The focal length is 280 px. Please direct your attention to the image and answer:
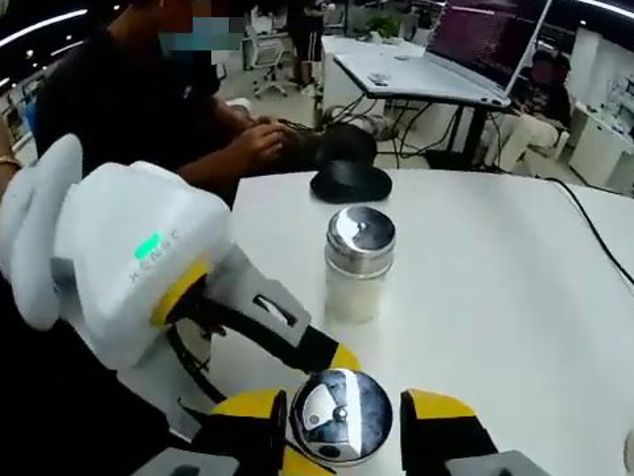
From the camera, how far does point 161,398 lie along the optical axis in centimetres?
9.7

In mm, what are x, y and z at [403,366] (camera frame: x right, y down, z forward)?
(66, 99, 191)

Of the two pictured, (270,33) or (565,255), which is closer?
(565,255)

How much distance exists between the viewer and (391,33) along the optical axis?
225.1 centimetres

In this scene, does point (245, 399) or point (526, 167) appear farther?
point (526, 167)

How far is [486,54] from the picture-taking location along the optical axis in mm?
365

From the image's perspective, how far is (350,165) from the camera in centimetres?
34.9

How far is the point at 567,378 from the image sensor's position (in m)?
0.15

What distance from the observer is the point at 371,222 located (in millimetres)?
178

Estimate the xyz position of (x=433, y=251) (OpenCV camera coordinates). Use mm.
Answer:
(123, 13, 275)

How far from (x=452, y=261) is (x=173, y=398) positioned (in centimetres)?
27.2

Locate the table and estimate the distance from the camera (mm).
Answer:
(505,295), 230 mm

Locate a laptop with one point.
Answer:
(486,32)

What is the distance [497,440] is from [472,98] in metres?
0.45

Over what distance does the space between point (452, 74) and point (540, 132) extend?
1476 mm

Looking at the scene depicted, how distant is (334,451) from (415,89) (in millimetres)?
433

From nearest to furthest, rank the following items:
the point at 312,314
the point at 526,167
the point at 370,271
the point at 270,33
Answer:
the point at 370,271
the point at 312,314
the point at 526,167
the point at 270,33

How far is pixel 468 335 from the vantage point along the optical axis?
0.20 metres

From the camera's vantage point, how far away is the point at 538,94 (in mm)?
1334
